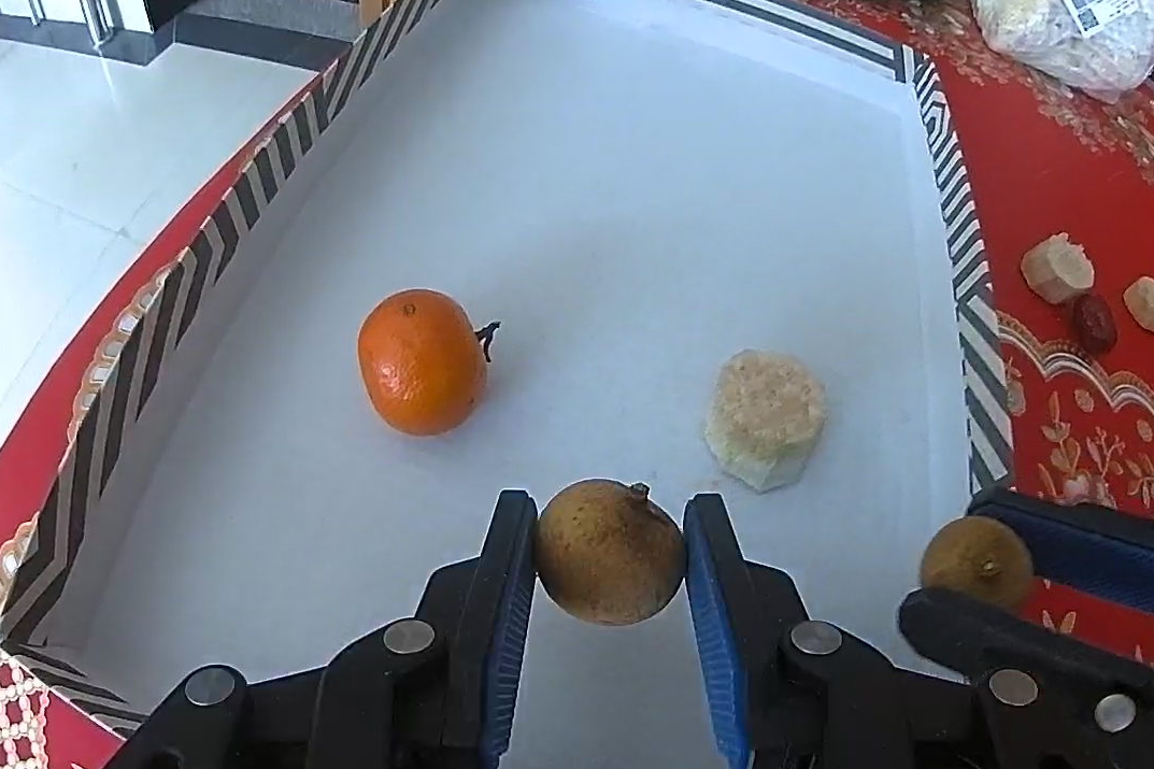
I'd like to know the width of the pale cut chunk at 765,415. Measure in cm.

3.1 cm

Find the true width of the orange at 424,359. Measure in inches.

1.3 in

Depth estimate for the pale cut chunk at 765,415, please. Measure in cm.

16.8 cm

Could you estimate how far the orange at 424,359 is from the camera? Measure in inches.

5.8 in

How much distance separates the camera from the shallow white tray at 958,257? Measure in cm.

21.2 cm

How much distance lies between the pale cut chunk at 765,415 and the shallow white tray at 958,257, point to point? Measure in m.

0.109 m

